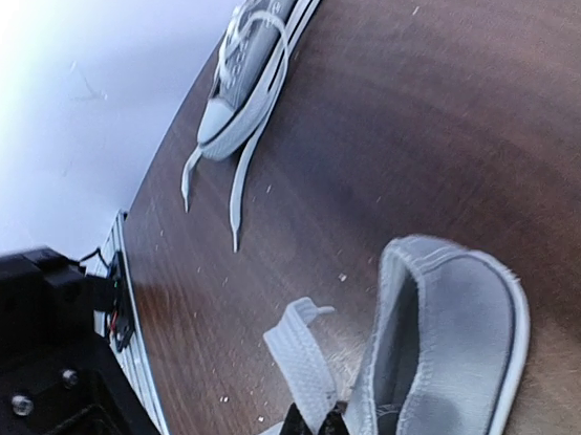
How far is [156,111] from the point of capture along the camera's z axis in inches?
24.84

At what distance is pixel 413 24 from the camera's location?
244 mm

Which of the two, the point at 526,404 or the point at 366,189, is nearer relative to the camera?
the point at 526,404

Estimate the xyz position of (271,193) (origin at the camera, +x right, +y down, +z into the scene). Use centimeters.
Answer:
(-1.7, -2.1, 31.5)

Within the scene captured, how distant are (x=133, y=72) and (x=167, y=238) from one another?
1.091ft

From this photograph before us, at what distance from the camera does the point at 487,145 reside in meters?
0.18

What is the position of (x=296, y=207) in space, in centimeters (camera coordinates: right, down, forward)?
(0.5, -0.8, 28.5)

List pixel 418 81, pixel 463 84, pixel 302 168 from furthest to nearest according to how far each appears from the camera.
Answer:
pixel 302 168
pixel 418 81
pixel 463 84

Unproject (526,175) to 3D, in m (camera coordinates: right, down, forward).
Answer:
(0.123, -0.023, 0.157)

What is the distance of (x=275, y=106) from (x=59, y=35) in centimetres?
45.3

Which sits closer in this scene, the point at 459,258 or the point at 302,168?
the point at 459,258

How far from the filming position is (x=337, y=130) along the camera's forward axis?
0.28m

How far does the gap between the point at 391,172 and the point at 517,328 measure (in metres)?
0.13

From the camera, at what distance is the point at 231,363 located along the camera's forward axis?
0.29m

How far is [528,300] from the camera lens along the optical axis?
0.14 meters

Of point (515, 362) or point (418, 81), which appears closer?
point (515, 362)

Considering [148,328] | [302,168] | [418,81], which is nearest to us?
[418,81]

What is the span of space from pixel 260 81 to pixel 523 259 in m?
0.29

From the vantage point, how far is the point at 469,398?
14.1 cm

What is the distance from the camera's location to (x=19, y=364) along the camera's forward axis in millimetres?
87

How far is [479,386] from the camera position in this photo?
141 mm

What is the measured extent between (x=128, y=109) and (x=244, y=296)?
0.48 metres

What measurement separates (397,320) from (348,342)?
4.7cm
